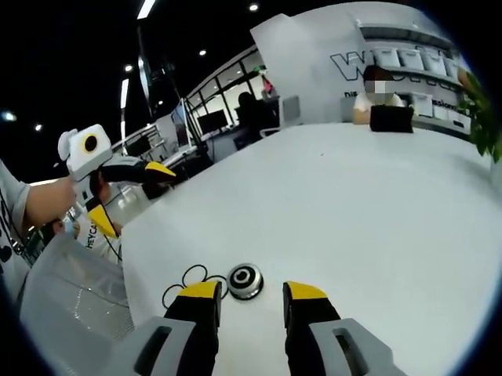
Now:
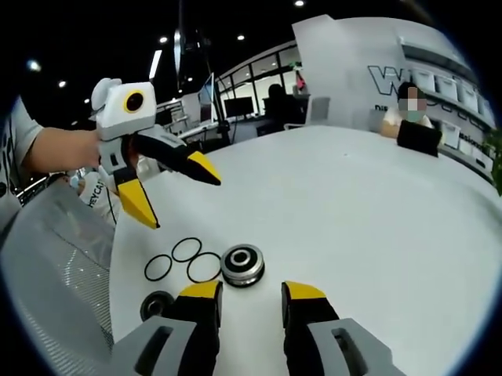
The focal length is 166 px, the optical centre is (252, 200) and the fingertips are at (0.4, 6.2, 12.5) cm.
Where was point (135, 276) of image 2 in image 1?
[155, 307]
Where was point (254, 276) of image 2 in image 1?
[255, 288]
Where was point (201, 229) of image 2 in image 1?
[200, 254]
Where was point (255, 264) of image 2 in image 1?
[254, 279]
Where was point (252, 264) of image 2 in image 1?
[253, 279]
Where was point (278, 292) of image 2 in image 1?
[278, 299]
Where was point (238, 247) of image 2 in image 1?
[238, 267]
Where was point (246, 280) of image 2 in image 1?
[249, 293]
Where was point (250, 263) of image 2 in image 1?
[251, 279]
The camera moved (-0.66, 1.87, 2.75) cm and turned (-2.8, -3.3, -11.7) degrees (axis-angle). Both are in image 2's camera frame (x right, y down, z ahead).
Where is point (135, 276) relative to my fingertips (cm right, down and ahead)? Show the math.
Same point in image 1: (155, 307)
Lens distortion: too large to triangulate
Depth by eye ≈ 16.0 cm
Right of the camera ≈ -15.2 cm
Down from the camera ≈ 9.8 cm
Offset = (right, down, depth) − fingertips = (-15.2, 9.8, 16.0) − (0.4, 6.2, 12.5) = (-15.6, 3.6, 3.5) cm
Between the fingers? no
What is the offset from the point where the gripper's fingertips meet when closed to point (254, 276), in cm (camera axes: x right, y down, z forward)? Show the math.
Same point in image 1: (255, 288)
Lens distortion: small
Without the rotation = (255, 288) rotated by (2.8, 3.3, 11.7) degrees = (248, 278)
Shift in x = 248 − 254 = -6 px, too small to triangulate
Depth by eye ≈ 13.9 cm
Right of the camera ≈ 0.2 cm
Down from the camera ≈ 6.8 cm
Offset = (right, down, depth) − fingertips = (0.2, 6.8, 13.9) − (0.4, 6.2, 12.5) = (-0.2, 0.6, 1.4) cm
Between the fingers? maybe
